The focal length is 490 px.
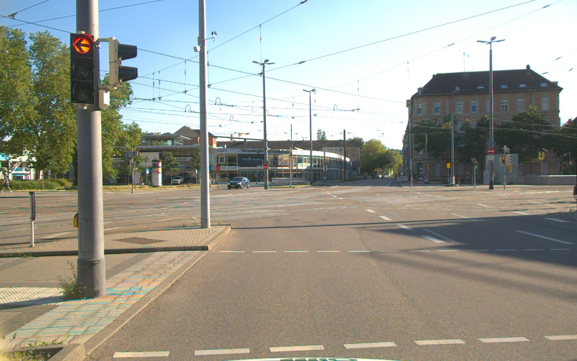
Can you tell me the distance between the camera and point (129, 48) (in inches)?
245

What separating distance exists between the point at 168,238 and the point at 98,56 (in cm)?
596

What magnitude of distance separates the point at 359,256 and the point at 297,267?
1853 millimetres

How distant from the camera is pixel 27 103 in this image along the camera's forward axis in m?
56.5

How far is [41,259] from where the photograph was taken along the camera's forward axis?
9330mm

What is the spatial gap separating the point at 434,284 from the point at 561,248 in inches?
226

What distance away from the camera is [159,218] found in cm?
1834

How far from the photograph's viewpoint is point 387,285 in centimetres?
712

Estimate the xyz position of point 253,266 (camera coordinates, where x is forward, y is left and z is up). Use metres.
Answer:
(8.52, 0.70, -1.49)

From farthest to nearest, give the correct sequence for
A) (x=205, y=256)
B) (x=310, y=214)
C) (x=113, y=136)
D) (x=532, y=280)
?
(x=113, y=136), (x=310, y=214), (x=205, y=256), (x=532, y=280)

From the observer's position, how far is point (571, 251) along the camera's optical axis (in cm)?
1079

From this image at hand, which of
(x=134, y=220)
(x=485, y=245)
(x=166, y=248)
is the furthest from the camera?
(x=134, y=220)

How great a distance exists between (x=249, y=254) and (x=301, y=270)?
193 cm

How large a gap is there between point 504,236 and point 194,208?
15321 mm

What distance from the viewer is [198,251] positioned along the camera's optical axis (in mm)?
9934

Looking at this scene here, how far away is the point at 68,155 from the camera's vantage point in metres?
63.9

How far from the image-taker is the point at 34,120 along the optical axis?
193 feet

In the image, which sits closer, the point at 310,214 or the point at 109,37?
the point at 109,37

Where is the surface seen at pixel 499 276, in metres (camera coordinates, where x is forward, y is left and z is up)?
(7.95, -3.38, -1.54)

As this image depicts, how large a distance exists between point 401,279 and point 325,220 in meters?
9.67

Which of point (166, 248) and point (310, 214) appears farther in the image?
point (310, 214)

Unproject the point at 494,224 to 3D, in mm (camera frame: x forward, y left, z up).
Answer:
(16578, -6876, -1537)

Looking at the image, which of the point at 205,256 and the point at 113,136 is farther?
the point at 113,136
